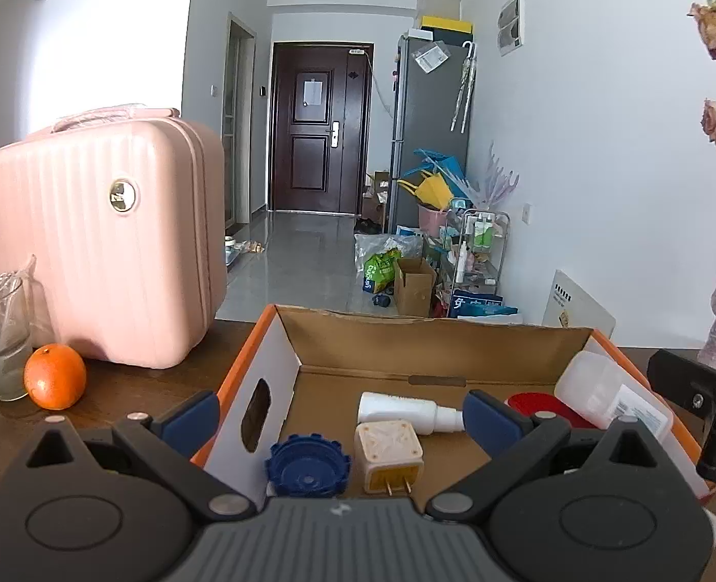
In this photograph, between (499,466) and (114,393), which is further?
(114,393)

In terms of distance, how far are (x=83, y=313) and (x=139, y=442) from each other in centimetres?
30.3

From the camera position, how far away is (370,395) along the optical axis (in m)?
0.294

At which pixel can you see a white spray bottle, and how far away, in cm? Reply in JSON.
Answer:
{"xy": [407, 410], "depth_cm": 28.1}

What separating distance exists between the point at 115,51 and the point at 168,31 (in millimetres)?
450

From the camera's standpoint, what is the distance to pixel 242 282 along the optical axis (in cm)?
252.4

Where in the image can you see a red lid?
(543,403)

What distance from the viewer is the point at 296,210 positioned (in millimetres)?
4562

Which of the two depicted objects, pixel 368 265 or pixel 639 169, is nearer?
pixel 639 169

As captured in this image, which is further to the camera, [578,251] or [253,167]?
[253,167]

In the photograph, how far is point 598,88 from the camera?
957 mm

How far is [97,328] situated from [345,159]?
432.5 cm

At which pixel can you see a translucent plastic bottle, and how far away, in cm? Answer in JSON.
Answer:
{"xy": [610, 400], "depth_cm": 20.0}

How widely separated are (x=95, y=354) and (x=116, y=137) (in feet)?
0.700

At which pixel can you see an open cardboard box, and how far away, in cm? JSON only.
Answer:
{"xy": [436, 340], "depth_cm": 34.6}

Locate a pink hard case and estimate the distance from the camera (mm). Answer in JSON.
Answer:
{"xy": [94, 239], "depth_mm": 266}

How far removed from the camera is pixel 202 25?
2.106 metres

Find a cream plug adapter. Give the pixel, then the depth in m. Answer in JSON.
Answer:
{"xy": [388, 457], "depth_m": 0.228}

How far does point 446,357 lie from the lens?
35.2 centimetres

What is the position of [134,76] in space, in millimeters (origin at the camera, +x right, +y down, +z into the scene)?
(-1514, -1493, 1991)

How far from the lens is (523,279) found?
1615mm

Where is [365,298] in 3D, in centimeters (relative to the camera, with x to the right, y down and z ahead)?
(4.7, 4.8, 240.9)

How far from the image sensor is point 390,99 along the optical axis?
3.945 meters
